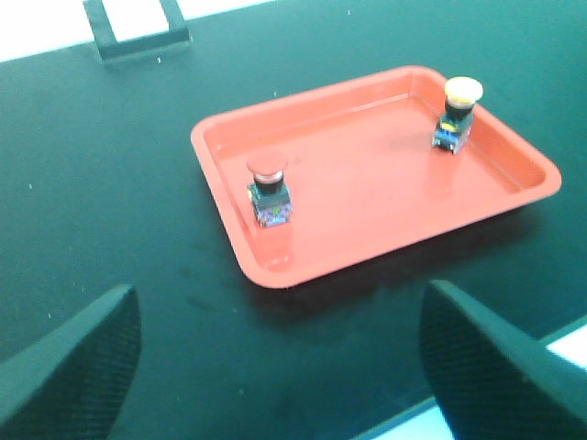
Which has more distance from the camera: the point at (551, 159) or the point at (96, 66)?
point at (96, 66)
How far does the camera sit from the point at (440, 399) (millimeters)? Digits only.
106
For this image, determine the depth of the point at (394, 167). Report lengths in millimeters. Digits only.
514
